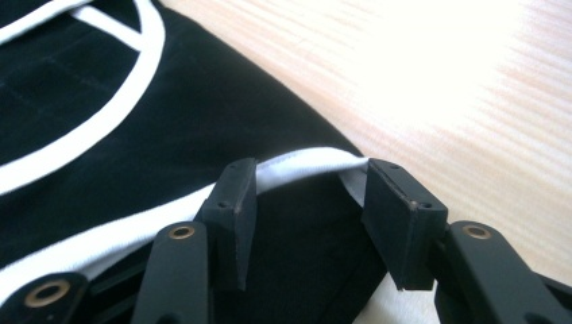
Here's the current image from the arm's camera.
What distance is there between the cloth at <309, 161> and the spot at <108, 107>?
1. 11 centimetres 2. 34 centimetres 3. 6 centimetres 4. 19 centimetres
1.
From where this photo was taken, how far away is the cloth at <309, 161>?
1. 7 centimetres 2. 5 centimetres 3. 11 centimetres
3.
how far is it the spot at <557, 272> to the spot at <513, 131>
1. 26 centimetres 2. 52 centimetres 3. 13 centimetres 4. 6 centimetres
4.
Let me check the distance from the spot at <390, 23> to the spot at <569, 230>.
1. 4 centimetres 2. 7 centimetres 3. 13 centimetres 4. 2 centimetres
3.
How do the spot at <108, 107> and the spot at <569, 230> compare, which is closer to the camera?
1. the spot at <108, 107> 2. the spot at <569, 230>
2.
From where the camera is, is the spot at <390, 23> the more distant one compared to the spot at <557, 272>?
1. No 2. Yes
2.
